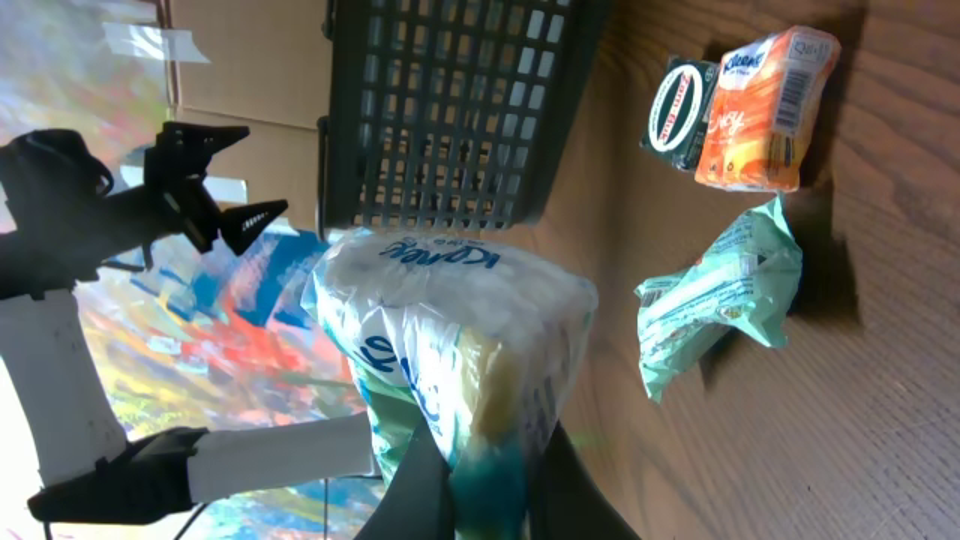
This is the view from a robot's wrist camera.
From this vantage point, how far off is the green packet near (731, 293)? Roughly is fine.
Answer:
22cm
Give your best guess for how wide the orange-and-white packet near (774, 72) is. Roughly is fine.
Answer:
5cm
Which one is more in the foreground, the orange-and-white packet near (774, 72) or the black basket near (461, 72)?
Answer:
the orange-and-white packet
